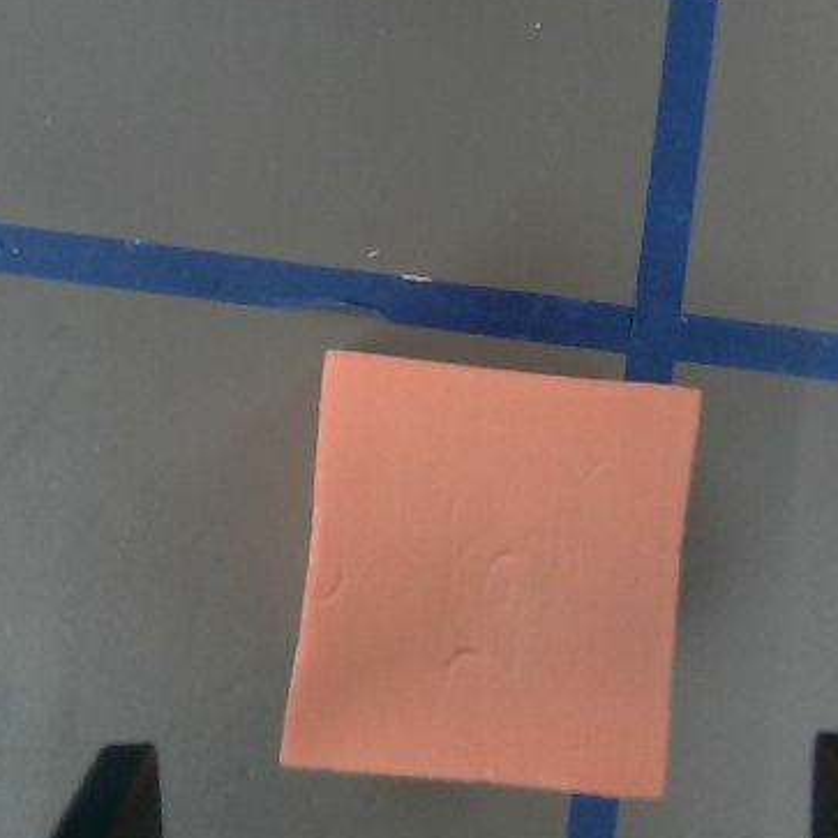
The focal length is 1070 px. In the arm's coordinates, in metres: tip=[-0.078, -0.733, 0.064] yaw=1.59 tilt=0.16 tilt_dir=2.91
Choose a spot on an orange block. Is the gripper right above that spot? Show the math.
Orange block: pixel (492, 571)
Spot straight below the gripper: (479, 764)
Gap right in the picture ≈ 0.003 m
Gap up in the picture ≈ 0.029 m
Picture right, in the arm's axes = (cos(yaw), sin(yaw)) = (cos(1.59), sin(1.59)) = (-0.019, 1.000)
Picture up, in the arm's axes = (-sin(yaw), cos(yaw)) = (-1.000, -0.019)
Move = gap right × picture right + gap up × picture up = 0.003 × (-0.019, 1.000) + 0.029 × (-1.000, -0.019) = (-0.029, 0.002) m
Target = tip + move = (-0.078, -0.733) + (-0.029, 0.002) = (-0.107, -0.731) m
Distance to move = √((-0.029)² + 0.002²) = 0.029 m
Lined up (within 0.02 m)? 0.029 ≥ 0.02, so no
